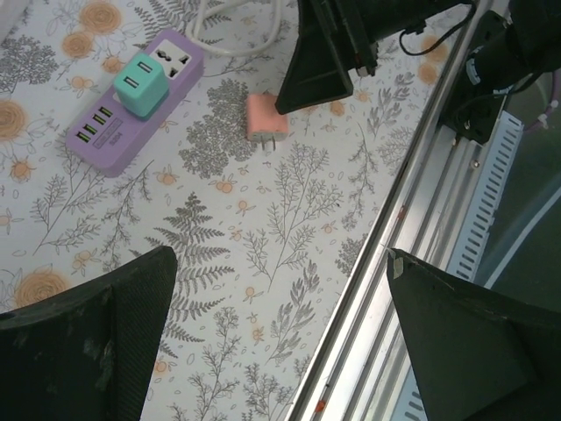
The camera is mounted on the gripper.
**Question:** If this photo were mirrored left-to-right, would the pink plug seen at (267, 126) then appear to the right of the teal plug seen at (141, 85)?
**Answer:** No

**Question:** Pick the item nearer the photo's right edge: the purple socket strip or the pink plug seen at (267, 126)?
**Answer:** The pink plug

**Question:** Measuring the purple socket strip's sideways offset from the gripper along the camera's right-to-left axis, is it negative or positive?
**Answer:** Positive

